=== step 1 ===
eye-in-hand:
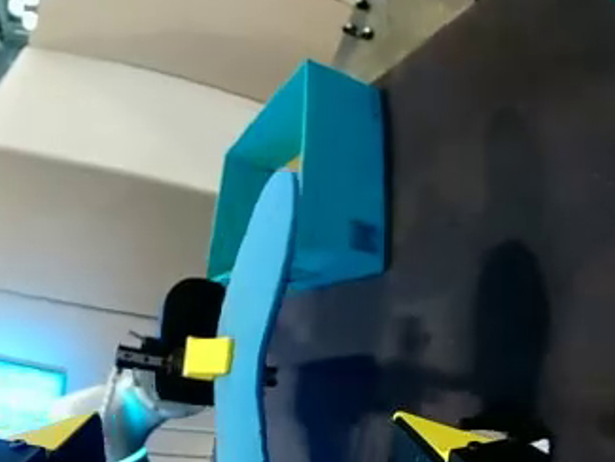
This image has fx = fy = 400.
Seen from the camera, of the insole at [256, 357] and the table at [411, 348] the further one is the table.
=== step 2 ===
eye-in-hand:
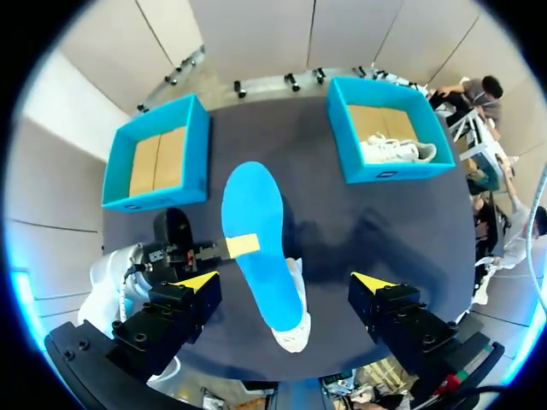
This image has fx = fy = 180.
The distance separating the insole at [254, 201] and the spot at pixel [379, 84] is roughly 546 millimeters.
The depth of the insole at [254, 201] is 249 millimeters.
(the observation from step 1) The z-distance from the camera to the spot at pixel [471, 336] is 382 millimeters.
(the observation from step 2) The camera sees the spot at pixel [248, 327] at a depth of 444 millimeters.
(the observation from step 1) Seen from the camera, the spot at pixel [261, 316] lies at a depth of 212 millimeters.
